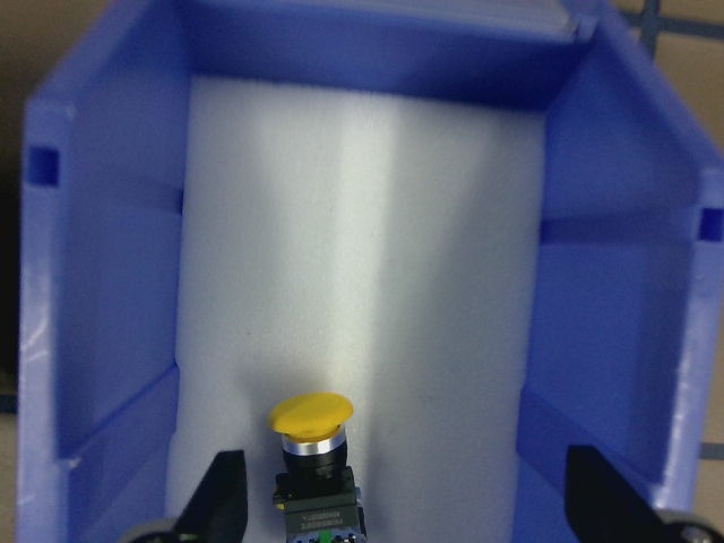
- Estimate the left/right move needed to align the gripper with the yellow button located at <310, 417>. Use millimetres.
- 38 mm to the left
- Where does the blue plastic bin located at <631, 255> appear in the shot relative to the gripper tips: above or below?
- above
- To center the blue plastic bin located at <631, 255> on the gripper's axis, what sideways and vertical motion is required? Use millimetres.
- 92 mm to the right; 61 mm up
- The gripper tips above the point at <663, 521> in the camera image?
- yes
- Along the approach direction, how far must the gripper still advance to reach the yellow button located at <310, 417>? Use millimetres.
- 86 mm
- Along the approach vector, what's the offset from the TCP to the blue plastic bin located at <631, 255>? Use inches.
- 1.9 in
